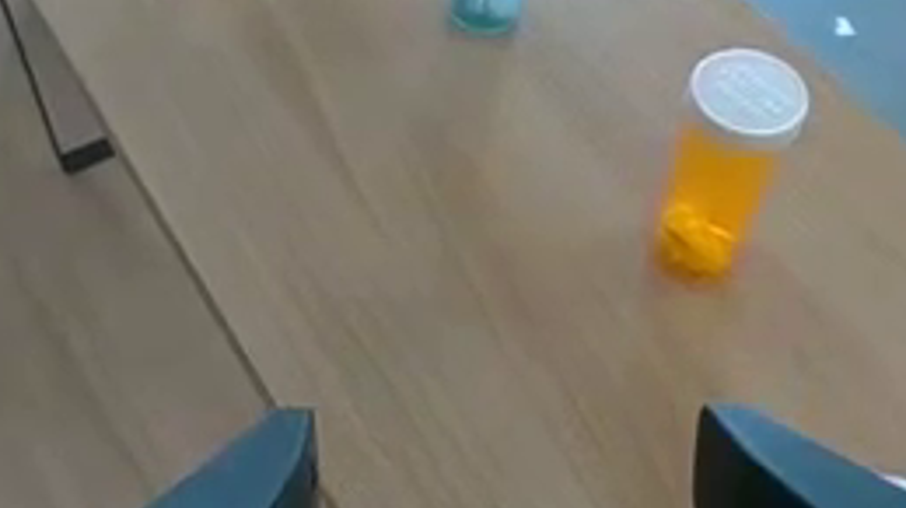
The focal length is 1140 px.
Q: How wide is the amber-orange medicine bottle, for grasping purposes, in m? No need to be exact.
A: 0.02 meters
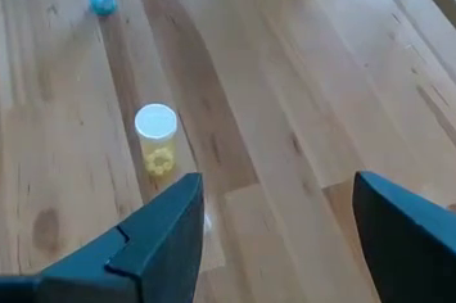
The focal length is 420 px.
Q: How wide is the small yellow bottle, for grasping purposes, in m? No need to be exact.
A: 0.02 meters
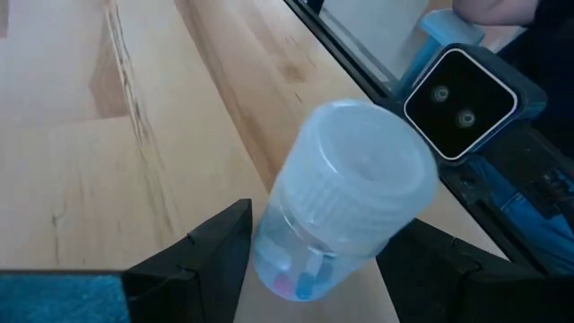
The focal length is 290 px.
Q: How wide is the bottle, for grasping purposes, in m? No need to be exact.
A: 0.03 meters
